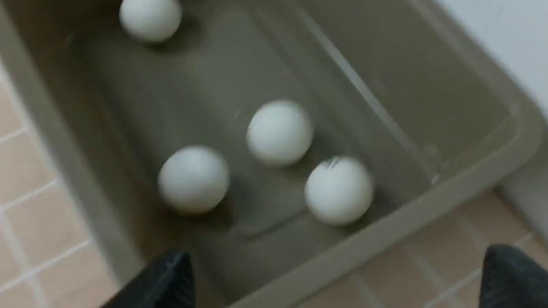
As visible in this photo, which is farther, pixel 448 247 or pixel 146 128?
pixel 146 128

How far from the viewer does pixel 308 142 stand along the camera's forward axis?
15.37 inches

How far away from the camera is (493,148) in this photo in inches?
12.71

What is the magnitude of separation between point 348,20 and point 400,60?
0.181 feet

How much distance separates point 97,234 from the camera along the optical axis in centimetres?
28.6

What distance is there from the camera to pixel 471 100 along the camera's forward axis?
330 mm

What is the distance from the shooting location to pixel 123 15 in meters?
0.44

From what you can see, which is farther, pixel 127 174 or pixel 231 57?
pixel 231 57

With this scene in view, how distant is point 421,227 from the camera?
0.28 metres

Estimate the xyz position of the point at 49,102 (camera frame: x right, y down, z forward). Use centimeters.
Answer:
(-11.3, -2.6, 32.3)

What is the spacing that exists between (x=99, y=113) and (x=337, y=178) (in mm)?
169

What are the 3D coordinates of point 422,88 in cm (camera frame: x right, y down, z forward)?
(9.0, -4.0, 36.6)

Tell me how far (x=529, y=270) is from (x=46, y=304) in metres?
0.32

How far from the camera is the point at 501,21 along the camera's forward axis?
30.3 cm

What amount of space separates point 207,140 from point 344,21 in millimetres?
122

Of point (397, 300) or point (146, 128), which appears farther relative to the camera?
point (146, 128)

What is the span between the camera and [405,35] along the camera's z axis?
357 mm

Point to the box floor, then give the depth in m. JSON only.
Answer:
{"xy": [280, 133], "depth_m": 0.376}
